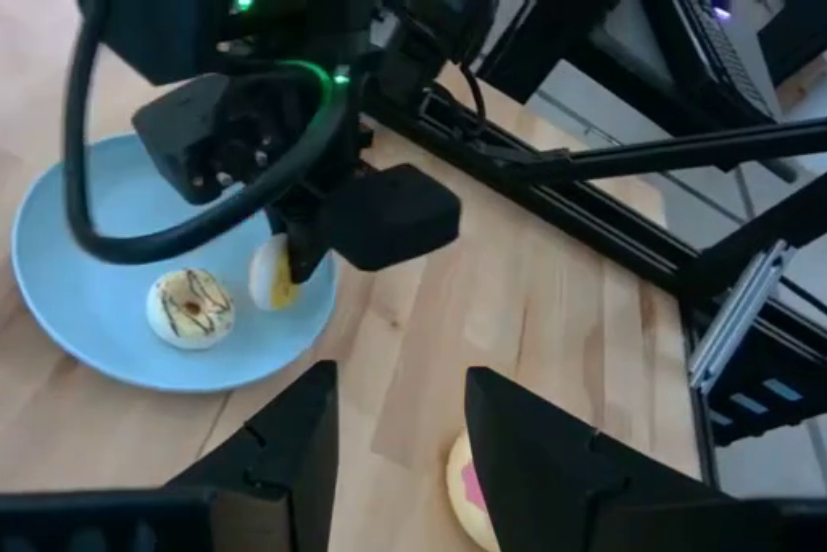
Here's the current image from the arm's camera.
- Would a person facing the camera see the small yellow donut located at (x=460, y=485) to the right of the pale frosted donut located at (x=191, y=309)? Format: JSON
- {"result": "no"}
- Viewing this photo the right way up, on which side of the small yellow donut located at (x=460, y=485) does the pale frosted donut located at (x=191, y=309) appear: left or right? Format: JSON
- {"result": "left"}
